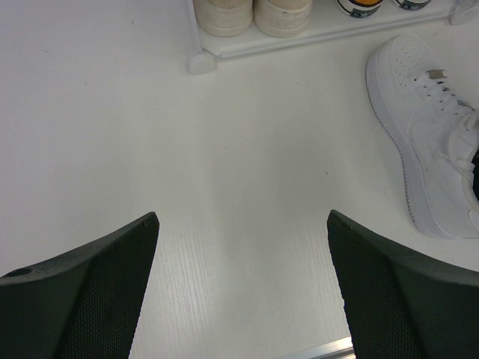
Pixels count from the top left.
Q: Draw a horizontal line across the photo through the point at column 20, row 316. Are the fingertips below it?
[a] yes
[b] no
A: b
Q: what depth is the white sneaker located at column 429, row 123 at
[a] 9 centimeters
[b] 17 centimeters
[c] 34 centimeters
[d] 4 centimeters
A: c
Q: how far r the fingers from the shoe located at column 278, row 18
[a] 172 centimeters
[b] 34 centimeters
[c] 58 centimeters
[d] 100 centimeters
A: b
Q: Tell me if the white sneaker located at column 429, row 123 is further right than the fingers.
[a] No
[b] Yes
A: b
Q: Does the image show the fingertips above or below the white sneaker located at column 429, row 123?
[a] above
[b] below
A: b
